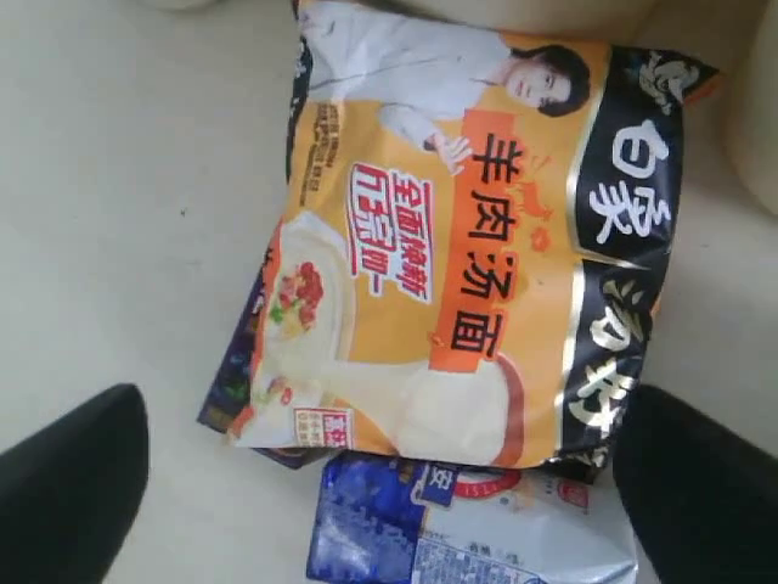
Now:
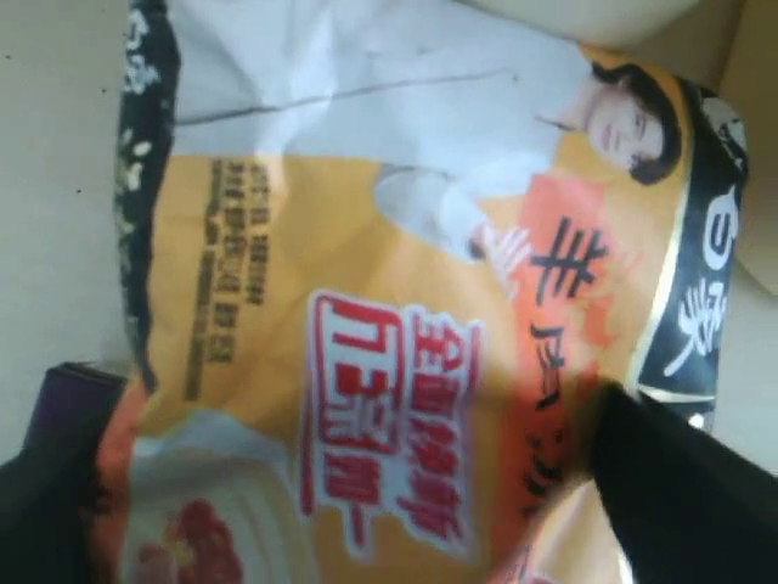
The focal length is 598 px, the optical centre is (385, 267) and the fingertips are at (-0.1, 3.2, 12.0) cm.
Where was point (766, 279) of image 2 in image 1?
[767, 200]
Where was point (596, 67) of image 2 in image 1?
[514, 50]
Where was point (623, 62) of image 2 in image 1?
[544, 44]
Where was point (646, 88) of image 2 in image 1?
[562, 59]
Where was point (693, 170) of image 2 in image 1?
[600, 109]
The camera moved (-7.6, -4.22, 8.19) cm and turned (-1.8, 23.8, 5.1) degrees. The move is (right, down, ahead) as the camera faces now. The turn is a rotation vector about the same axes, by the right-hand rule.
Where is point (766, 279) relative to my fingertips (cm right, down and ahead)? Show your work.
Same point in image 1: (767, 200)
Lens distortion: small
Corrected for the turn = (767, 200) rotated by (1.8, -23.8, -5.1) degrees = (472, 173)
Shift in x = 472 − 766 = -294 px
Pixels from centre = 472 − 385 = 87 px
Depth = (focal length × move right − pixels from centre × move ahead) ÷ shift = (598 × (-7.6) − 87 × 8.19) ÷ (-294) = (-4544.8 − 712.53) ÷ (-294) = -5257.33 ÷ (-294) = 17.9 cm
Right of the camera = (x − centre x) × depth ÷ focal length = (766 − 385) × 17.9 ÷ 598 = 11.4 cm
Down from the camera = (y − centre y) × depth ÷ focal length = (279 − 267) × 17.9 ÷ 598 = 0.4 cm
From the fingertips = (right, down, depth) − fingertips = (11.4, 0.4, 17.9) − (-0.1, 3.2, 12.0) = (11.5, -2.8, 5.9) cm
Is that point where the fingertips would close? no
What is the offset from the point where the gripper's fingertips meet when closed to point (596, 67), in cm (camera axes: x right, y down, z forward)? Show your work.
Same point in image 1: (514, 50)
Lens distortion: small
Corrected for the turn = (514, 50) rotated by (1.8, -23.8, -5.1) degrees = (241, 28)
Shift in x = 241 − 596 = -355 px
Pixels from centre = 241 − 385 = -144 px
Depth = (focal length × move right − pixels from centre × move ahead) ÷ shift = (598 × (-7.6) − (-144) × 8.19) ÷ (-355) = (-4544.8 − (-1179.36)) ÷ (-355) = -3365.44 ÷ (-355) = 9.5 cm
Right of the camera = (x − centre x) × depth ÷ focal length = (596 − 385) × 9.5 ÷ 598 = 3.4 cm
Down from the camera = (y − centre y) × depth ÷ focal length = (67 − 267) × 9.5 ÷ 598 = -3.2 cm
From the fingertips = (right, down, depth) − fingertips = (3.4, -3.2, 9.5) − (-0.1, 3.2, 12.0) = (3.5, -6.4, -2.5) cm
Is that point where the fingertips would close? no
